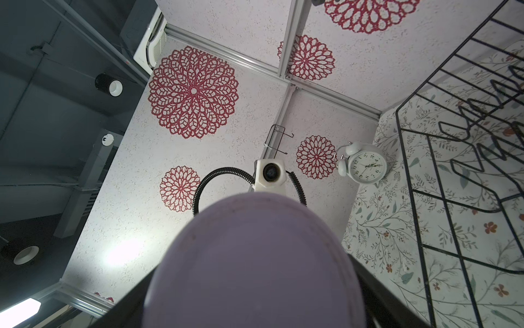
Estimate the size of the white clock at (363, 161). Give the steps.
Real size ≈ 11.2 cm
Edges: (356, 181), (370, 144)
Size in pixels = √((370 - 356)² + (181 - 144)²) = 40 px
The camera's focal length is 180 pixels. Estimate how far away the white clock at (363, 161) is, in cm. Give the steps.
Distance from the camera = focal length × real size / size in pixels = 180 × 11.2 / 40 = 50.4 cm
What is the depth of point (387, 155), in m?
0.58
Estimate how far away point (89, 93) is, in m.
2.41
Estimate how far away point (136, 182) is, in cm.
73.4
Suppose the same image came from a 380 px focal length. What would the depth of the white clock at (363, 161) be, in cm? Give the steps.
Distance from the camera = focal length × real size / size in pixels = 380 × 11.2 / 40 = 106.4 cm
